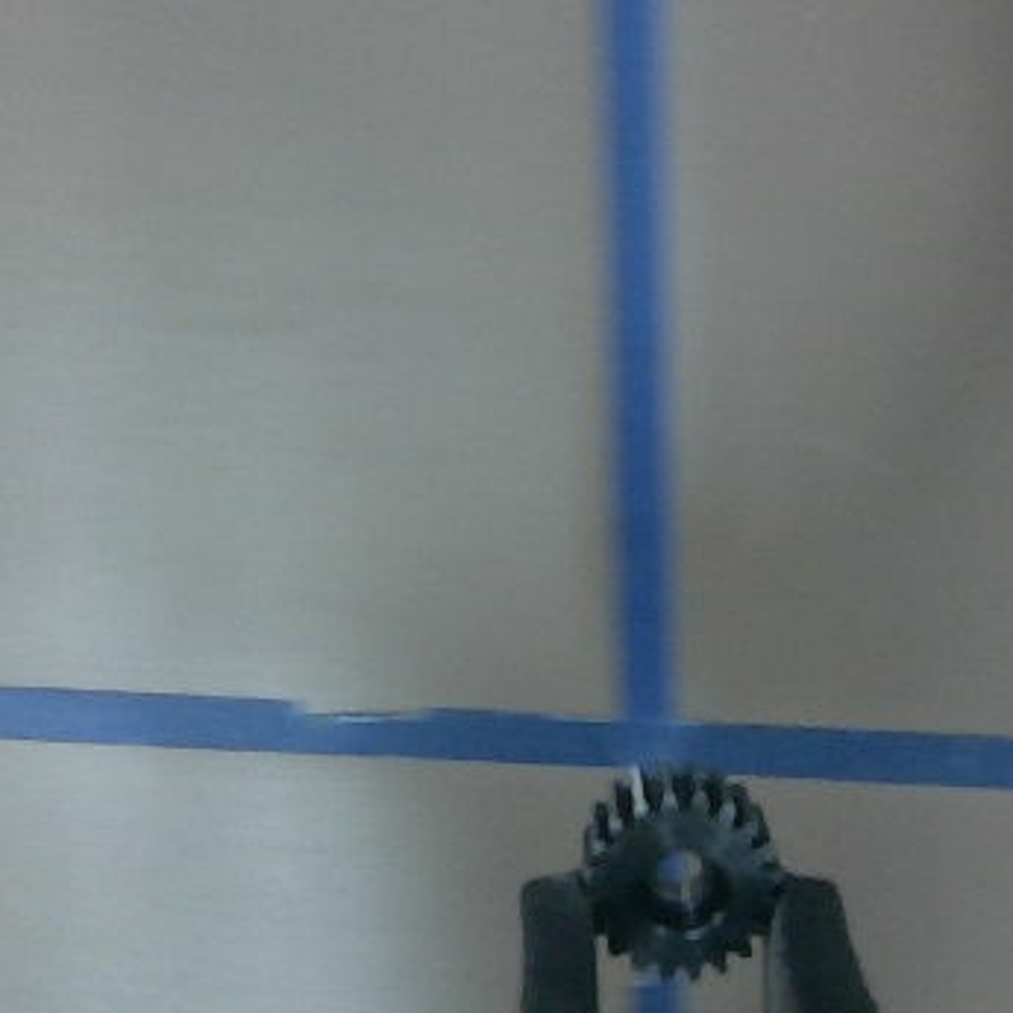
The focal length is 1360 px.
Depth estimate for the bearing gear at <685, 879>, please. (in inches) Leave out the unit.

6.4

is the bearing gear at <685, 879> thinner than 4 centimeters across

Yep

